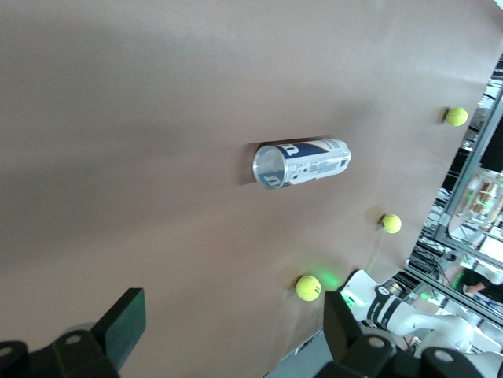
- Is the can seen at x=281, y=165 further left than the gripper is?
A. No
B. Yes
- A.
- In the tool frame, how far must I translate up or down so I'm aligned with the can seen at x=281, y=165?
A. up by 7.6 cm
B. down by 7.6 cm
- A.
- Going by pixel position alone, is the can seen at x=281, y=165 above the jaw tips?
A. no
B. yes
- B.
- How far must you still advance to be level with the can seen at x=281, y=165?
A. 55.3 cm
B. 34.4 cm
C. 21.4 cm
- B.
